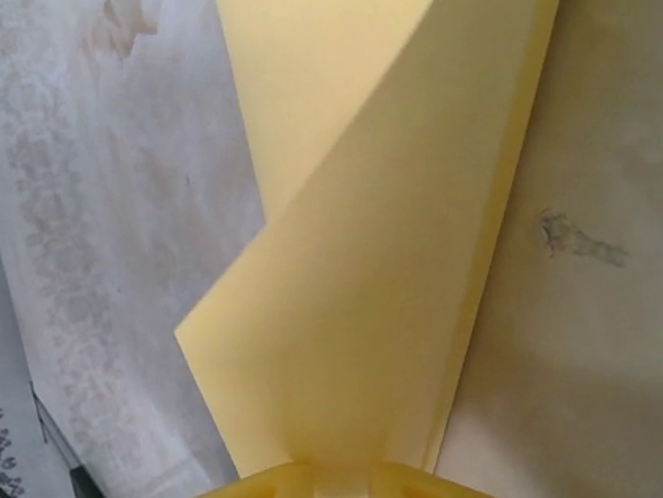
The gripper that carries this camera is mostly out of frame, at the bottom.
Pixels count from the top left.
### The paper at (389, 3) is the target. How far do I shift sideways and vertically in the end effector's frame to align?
right 0.3 in / up 2.6 in

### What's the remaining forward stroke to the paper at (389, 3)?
1.3 in

